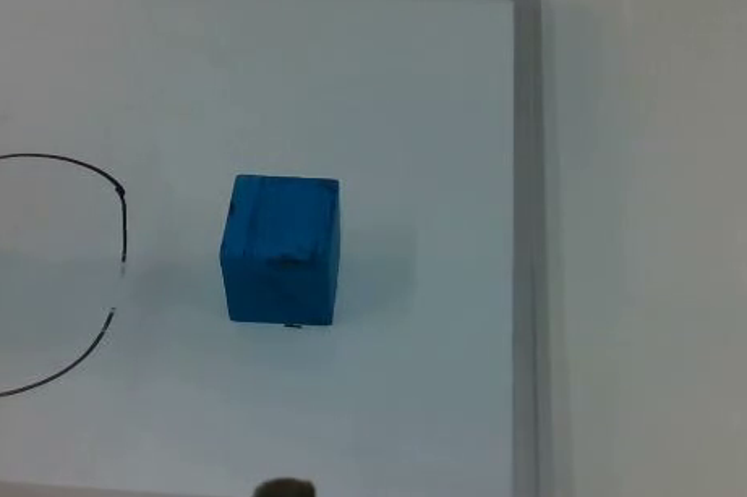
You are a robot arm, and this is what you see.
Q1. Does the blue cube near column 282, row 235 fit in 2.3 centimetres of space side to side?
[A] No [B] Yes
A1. [A]

